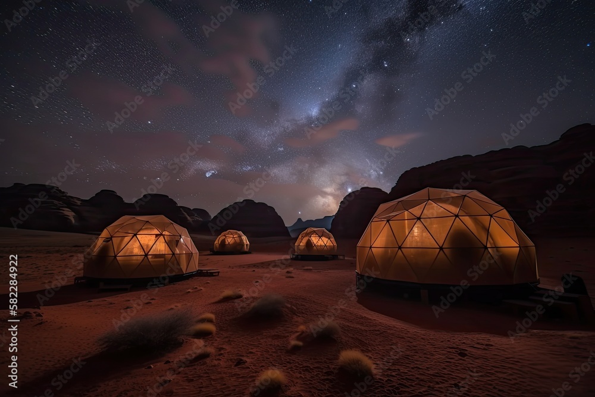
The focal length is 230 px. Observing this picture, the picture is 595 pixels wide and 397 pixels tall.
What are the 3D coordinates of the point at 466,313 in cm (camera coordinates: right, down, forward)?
(701, 479, 958)

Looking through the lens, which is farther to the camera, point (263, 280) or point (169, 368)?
point (263, 280)

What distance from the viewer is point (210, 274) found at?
1847cm

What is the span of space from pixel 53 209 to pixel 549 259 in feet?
410

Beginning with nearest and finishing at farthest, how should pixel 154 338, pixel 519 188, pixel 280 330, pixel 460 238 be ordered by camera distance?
pixel 154 338, pixel 280 330, pixel 460 238, pixel 519 188

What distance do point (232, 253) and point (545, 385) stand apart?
41697 millimetres

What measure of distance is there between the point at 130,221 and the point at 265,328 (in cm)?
1470

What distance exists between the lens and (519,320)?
9.03m

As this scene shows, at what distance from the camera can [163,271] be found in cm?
1534

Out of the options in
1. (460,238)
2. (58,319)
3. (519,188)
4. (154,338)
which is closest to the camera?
(154,338)

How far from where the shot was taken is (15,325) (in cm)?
752

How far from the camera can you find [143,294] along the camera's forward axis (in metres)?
13.0

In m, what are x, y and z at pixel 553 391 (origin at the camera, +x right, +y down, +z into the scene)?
(4.84, 3.64, 4.36)

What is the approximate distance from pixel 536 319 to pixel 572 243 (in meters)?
42.5

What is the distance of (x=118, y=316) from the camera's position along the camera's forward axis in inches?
364

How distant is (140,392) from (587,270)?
32.8m

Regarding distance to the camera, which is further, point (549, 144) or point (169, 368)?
point (549, 144)

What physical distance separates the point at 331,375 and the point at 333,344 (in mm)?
1292

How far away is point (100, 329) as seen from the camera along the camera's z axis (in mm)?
7715

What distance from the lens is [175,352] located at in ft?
19.4

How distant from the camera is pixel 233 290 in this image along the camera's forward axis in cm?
1223

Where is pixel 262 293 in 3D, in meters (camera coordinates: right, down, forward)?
(-1.68, 4.59, 11.12)

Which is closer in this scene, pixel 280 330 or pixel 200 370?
pixel 200 370
